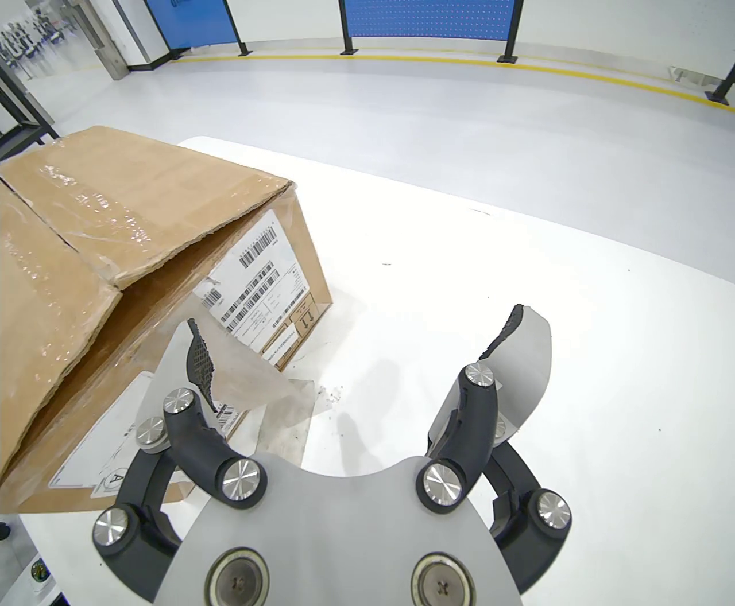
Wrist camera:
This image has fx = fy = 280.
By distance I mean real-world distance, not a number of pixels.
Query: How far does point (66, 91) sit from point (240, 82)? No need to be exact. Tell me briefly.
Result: roughly 3.1 metres
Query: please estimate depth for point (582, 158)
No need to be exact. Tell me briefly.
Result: Point (582, 158) sits about 1.4 metres away.
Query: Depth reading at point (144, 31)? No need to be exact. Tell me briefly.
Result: 3.2 metres from the camera.
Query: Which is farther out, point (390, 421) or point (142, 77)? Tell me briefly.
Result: I'd go with point (142, 77).
